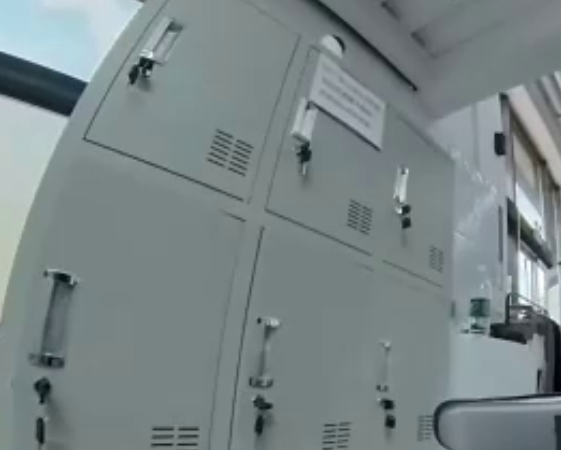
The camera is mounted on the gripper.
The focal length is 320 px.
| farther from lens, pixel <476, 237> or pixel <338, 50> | pixel <476, 237> |
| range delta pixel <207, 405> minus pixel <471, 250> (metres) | -0.51 |
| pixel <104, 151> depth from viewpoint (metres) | 0.45 |
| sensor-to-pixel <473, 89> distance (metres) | 1.57 |
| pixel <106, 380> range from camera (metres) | 0.37 |
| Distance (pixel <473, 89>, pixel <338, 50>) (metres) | 1.21 |
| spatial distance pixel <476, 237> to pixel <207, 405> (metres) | 0.96 |
